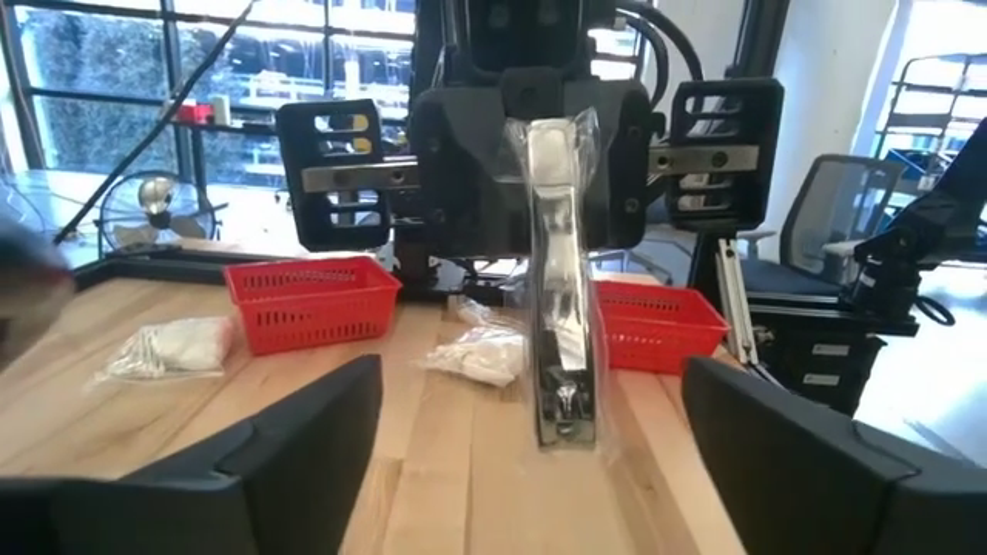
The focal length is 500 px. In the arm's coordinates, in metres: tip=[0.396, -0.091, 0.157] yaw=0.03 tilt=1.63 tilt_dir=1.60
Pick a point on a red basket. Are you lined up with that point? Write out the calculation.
Red basket: pixel (313, 302)
Spot straight below the gripper: (542, 369)
Gap right in the picture ≈ -0.169 m
Gap up in the picture ≈ 0.336 m
Picture right, in the arm's axes = (cos(yaw), sin(yaw)) = (cos(0.03), sin(0.03)) = (1.000, 0.030)
Picture up, in the arm's axes = (-sin(yaw), cos(yaw)) = (-0.030, 1.000)
Move = gap right · picture right + gap up · picture up = -0.169 · (1.000, 0.030) + 0.336 · (-0.030, 1.000) = (-0.179, 0.331) m
Target = tip + move = (0.396, -0.091) + (-0.179, 0.331) = (0.217, 0.240) m
Length of the move = √((-0.179)² + 0.331²) = 0.376 m
Lined up (within 0.02 m)? 0.376 ≥ 0.02, so no
